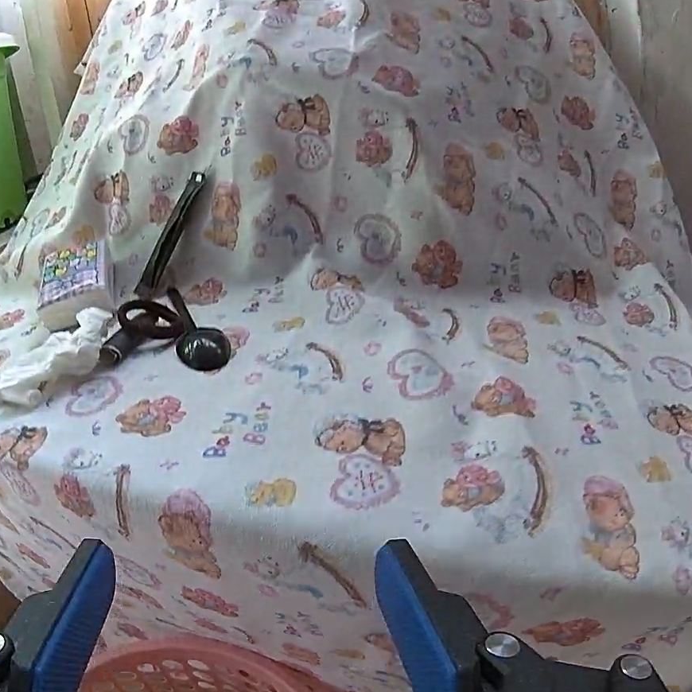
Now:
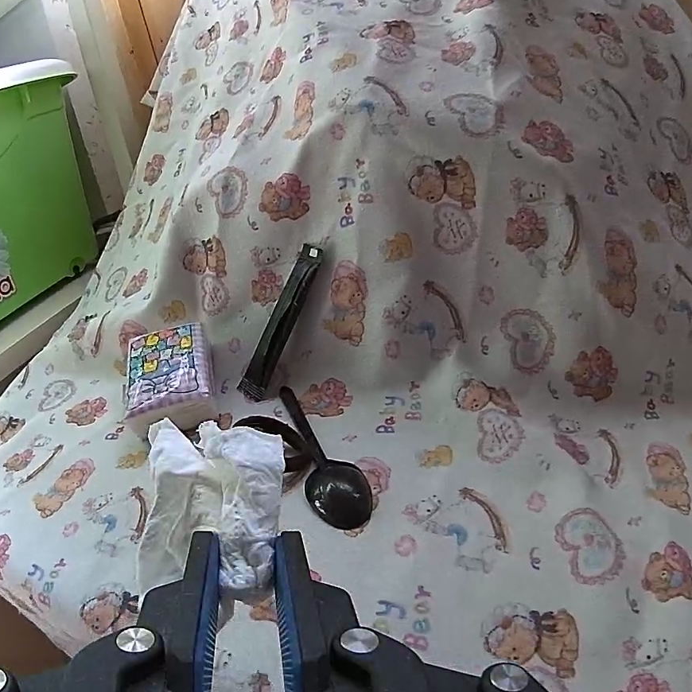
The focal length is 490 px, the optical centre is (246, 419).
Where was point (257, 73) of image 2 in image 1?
[169, 42]
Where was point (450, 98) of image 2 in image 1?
[316, 51]
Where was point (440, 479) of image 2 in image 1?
[290, 337]
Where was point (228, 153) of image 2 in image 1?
[137, 104]
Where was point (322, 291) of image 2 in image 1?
[204, 208]
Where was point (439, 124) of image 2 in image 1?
[302, 71]
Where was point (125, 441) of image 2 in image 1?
[36, 334]
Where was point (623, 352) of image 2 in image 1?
[466, 246]
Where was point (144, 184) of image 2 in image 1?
[70, 140]
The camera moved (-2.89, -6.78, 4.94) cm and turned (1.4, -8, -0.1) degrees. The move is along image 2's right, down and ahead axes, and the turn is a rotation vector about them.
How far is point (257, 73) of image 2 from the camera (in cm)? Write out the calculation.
Same point in image 1: (169, 42)
Lens distortion: too large to triangulate
Depth by eye ≈ 31.5 cm
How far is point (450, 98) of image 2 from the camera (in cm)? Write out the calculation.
Same point in image 1: (316, 51)
Lens distortion: too large to triangulate
Depth by eye ≈ 21.4 cm
